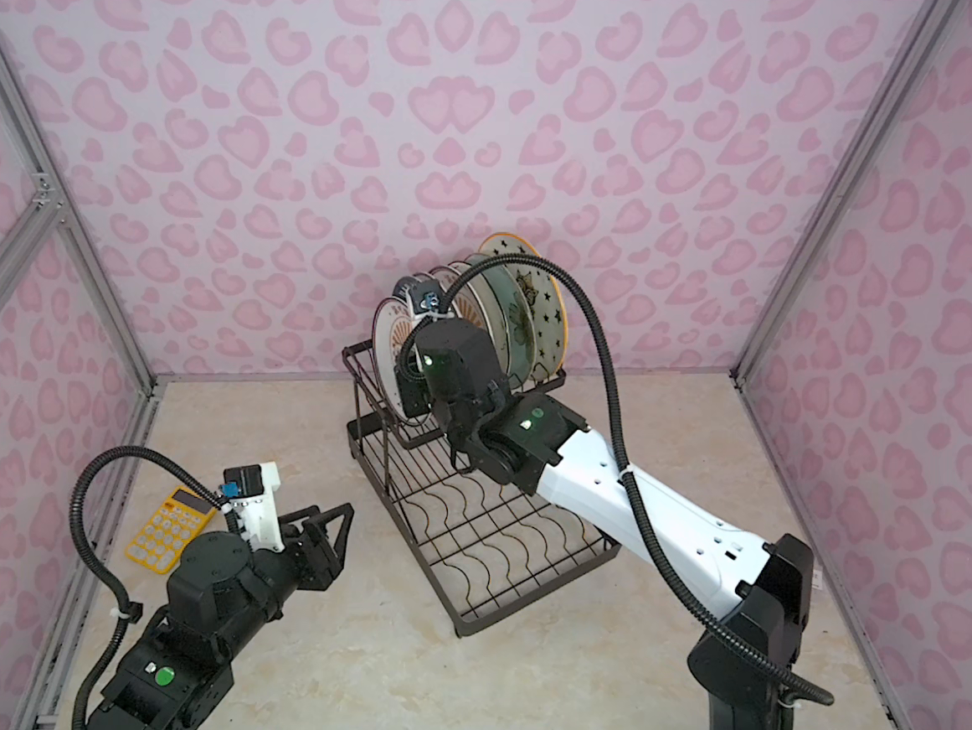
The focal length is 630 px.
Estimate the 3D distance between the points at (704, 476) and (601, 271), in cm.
39.6
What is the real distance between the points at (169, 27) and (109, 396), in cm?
62.0
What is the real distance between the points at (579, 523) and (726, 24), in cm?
71.2
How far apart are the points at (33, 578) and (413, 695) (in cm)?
58.6
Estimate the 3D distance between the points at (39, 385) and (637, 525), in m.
0.89
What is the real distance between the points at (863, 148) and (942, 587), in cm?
61.5
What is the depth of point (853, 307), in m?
0.97
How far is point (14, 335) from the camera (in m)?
0.89
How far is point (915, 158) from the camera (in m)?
0.85
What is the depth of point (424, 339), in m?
0.58
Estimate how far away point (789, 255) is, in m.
1.06
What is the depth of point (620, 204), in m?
1.00
